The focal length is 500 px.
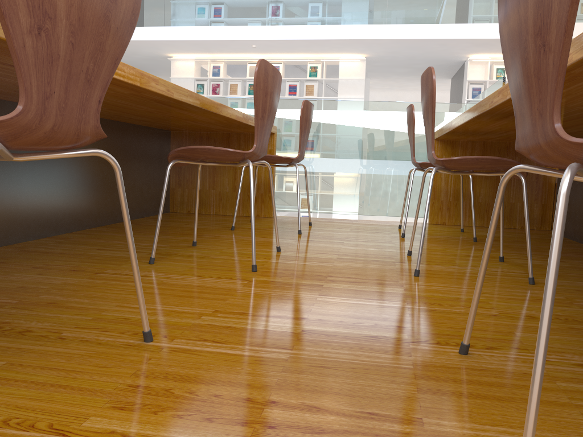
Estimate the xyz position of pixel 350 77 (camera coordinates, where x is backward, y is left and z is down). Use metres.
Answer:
(-9.04, -1.06, -2.53)

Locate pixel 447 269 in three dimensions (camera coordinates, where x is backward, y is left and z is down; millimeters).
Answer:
(-1806, -557, 184)

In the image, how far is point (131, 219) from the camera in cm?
295

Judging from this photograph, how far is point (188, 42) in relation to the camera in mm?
8408

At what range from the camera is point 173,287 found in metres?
1.41

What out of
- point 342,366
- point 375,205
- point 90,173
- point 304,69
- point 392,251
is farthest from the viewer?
point 304,69

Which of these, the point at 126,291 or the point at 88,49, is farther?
the point at 126,291

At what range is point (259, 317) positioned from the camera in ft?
3.80

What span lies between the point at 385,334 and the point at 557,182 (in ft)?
8.15

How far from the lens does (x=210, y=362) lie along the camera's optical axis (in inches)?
34.9

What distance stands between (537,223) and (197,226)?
84.3 inches

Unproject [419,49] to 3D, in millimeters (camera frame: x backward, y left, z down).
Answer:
(-8321, -2106, -2782)

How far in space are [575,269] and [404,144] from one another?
165 cm

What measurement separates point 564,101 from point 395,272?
2.38 feet

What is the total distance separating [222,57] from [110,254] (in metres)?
8.27

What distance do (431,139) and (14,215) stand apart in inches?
63.7

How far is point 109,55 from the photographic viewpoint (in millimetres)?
820

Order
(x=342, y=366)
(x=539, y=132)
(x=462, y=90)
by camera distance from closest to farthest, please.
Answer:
1. (x=539, y=132)
2. (x=342, y=366)
3. (x=462, y=90)

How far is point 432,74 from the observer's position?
1.62 meters

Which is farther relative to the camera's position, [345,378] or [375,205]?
[375,205]

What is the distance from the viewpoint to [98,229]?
253 cm

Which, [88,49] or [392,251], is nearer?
[88,49]

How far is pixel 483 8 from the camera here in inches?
297
